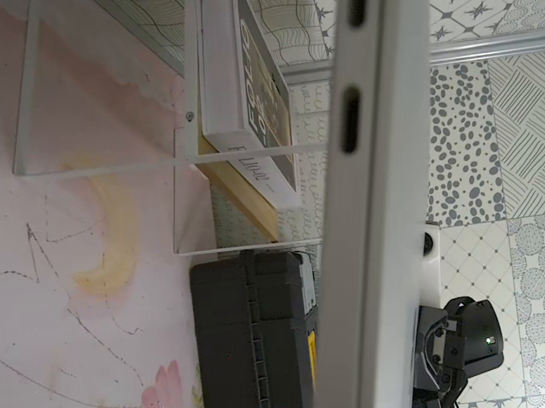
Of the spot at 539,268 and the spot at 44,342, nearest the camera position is the spot at 44,342.
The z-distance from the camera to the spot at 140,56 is 26.8 inches.
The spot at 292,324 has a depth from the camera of 25.6 inches.
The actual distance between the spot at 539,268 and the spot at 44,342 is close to 32.5 inches.
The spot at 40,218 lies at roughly 17.3 inches from the camera.
